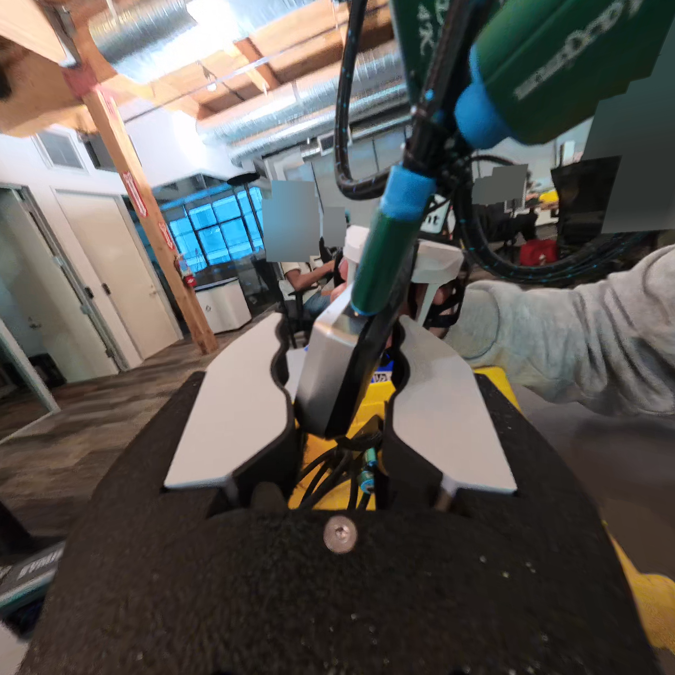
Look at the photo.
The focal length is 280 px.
The surface at (x=4, y=99) is it farther from camera than the green plug seen at (x=380, y=263)? Return a boolean. True
What distance is there between the surface at (x=657, y=538) and the surface at (x=163, y=284), in feet? Roughly is fine. Leave out the unit. 19
I'd like to know how much farther the surface at (x=163, y=284) is than the surface at (x=182, y=368) from where the camera is. Measure in feet. Roughly is fine. Leave out the unit. 5
Work out how far the surface at (x=84, y=34) is from the green plug seen at (x=380, y=263). Measure in feet. Roughly is fine. Leave out the unit. 14
What is the distance between the camera and the surface at (x=84, y=34), in feet? Roughly is fine. Leave out the unit. 9
Is it the surface at (x=303, y=377) or the surface at (x=655, y=398) that's farther from the camera? surface at (x=655, y=398)
